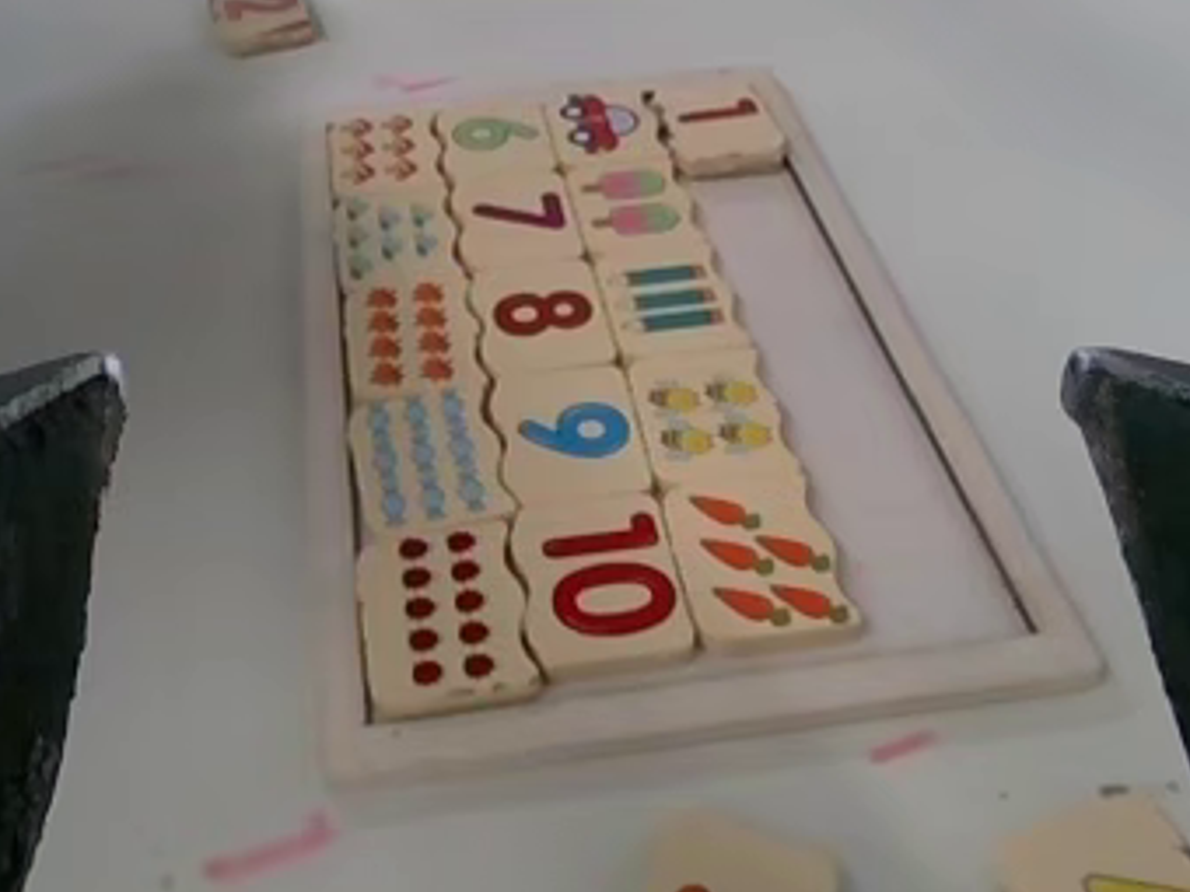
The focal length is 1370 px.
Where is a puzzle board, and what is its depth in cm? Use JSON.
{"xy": [943, 589], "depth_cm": 23.6}
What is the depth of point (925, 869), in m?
0.20
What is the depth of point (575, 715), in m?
0.22
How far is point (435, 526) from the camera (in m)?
0.25
